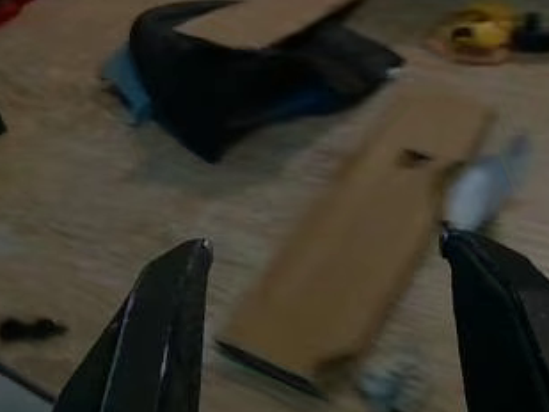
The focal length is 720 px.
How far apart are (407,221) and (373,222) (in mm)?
11

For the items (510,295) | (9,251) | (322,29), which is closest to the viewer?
(510,295)

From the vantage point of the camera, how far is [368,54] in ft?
1.043

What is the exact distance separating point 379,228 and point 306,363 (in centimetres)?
5.4

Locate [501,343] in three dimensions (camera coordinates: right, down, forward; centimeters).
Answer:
(2.7, 1.6, 8.7)

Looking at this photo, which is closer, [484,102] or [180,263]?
[180,263]

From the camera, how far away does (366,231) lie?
231mm

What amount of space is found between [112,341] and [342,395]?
0.124m

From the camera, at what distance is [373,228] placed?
9.12 inches

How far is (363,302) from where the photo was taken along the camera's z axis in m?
0.210

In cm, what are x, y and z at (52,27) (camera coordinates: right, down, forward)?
(-12.5, -10.0, 39.6)

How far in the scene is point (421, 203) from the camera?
23.5cm

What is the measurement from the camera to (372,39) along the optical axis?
0.328 meters

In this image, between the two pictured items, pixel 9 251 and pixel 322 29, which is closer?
pixel 9 251

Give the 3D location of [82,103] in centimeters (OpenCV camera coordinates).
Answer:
(-8.9, -4.8, 33.1)

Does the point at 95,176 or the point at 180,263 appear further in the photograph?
the point at 95,176

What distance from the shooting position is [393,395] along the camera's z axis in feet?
0.631

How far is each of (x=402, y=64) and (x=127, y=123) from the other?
0.125 meters

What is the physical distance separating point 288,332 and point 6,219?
0.130 metres

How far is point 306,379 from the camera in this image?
0.196 metres

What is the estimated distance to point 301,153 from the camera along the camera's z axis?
27.9 centimetres

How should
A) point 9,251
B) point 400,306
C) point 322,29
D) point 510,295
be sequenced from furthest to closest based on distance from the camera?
point 322,29, point 9,251, point 400,306, point 510,295

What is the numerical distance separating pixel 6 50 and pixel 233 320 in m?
0.246
